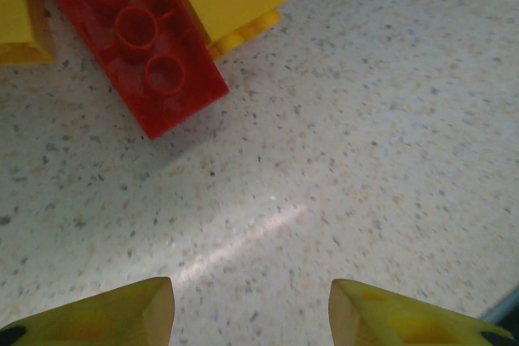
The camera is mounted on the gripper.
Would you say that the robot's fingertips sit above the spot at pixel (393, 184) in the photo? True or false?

false

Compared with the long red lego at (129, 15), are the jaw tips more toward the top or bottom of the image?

bottom

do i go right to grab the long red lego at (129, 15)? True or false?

false

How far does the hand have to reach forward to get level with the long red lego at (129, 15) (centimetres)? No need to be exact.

4 centimetres

